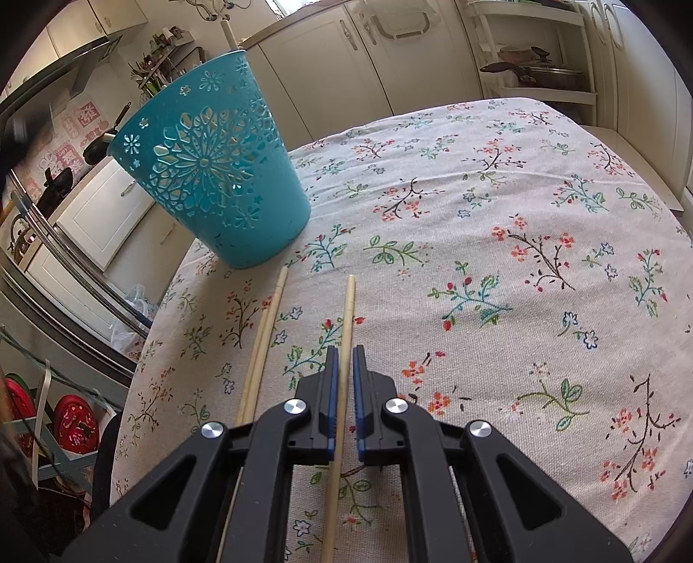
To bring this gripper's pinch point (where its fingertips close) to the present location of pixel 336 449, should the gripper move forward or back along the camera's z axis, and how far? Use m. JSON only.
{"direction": "back", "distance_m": 0.025}

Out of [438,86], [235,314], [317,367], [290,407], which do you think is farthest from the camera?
[438,86]

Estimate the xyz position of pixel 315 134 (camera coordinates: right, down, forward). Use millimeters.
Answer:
(-135, -678, 1016)

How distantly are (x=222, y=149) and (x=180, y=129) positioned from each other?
0.03 metres

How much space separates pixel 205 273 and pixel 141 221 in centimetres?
112.3

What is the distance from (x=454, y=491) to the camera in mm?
43

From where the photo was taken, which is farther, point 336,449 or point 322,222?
point 322,222

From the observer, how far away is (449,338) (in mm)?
118

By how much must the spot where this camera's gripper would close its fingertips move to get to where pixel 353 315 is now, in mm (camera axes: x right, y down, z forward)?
(3, -23, 19)

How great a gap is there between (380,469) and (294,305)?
113mm

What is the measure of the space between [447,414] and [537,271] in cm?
8.7

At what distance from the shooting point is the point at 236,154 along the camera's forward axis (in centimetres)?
14.9

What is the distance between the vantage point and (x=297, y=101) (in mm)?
884

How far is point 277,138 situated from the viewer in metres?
0.18

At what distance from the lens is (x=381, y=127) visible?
0.962 feet

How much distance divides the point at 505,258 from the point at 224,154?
0.596 feet

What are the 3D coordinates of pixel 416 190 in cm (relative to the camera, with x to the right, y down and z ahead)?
(5.6, -7.9, 19.6)

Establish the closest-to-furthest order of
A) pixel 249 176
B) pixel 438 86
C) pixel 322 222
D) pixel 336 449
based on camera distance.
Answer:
pixel 336 449 → pixel 249 176 → pixel 322 222 → pixel 438 86

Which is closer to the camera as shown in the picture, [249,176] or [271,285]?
[249,176]

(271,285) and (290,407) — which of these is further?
(271,285)

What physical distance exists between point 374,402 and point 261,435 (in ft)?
0.12

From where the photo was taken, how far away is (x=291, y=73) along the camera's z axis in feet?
2.54

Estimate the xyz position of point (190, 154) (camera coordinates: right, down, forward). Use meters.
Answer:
(-0.098, -0.085, 0.130)

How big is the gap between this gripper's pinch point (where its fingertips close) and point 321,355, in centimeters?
1.8

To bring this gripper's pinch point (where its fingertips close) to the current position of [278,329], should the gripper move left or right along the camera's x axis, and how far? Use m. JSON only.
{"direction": "left", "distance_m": 0.044}

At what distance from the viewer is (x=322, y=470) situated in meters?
0.10

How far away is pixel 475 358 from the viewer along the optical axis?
4.18 inches
